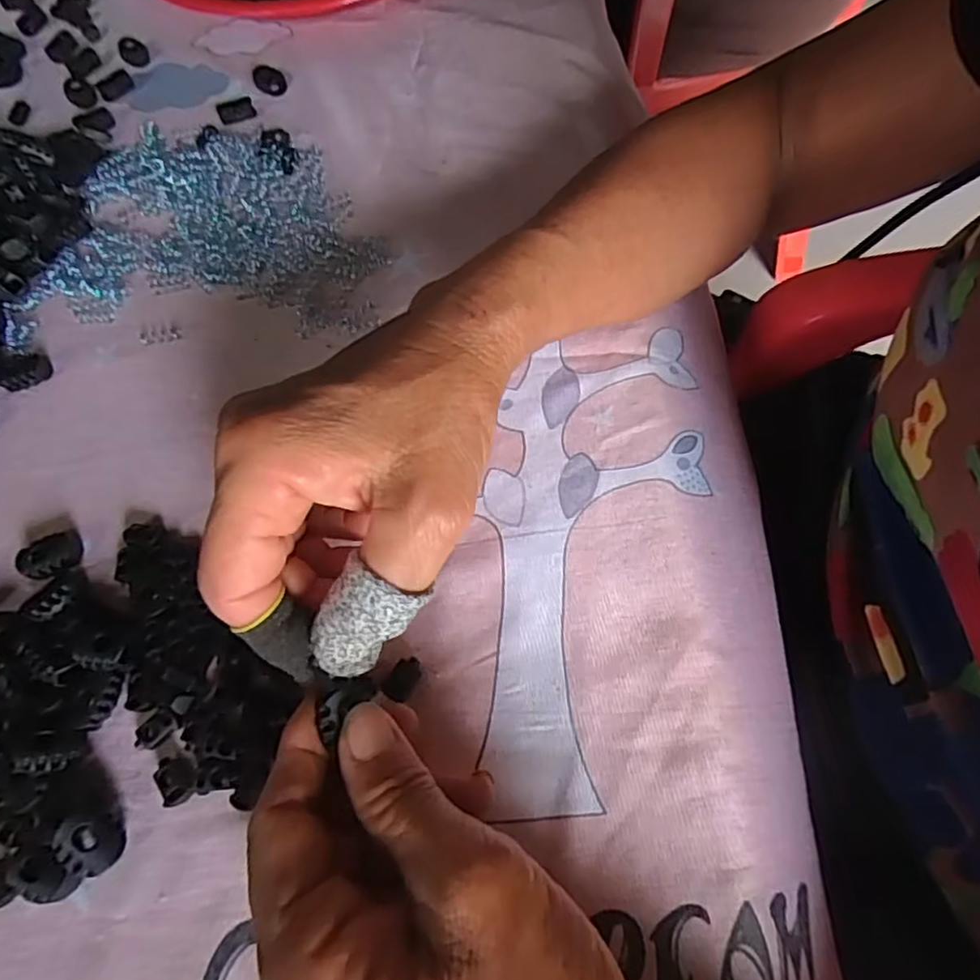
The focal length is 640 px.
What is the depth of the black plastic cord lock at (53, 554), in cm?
26.5
